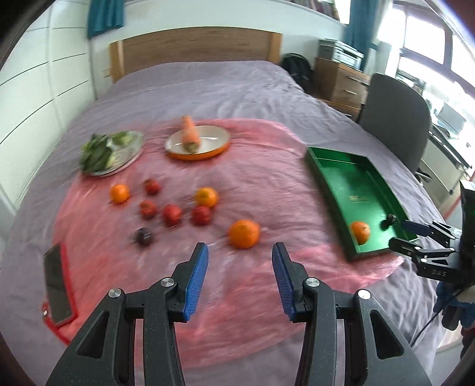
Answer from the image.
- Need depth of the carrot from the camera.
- 15.7 in
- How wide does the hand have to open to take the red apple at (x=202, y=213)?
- 1.2 in
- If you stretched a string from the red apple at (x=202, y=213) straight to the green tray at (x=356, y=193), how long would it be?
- 13.9 in
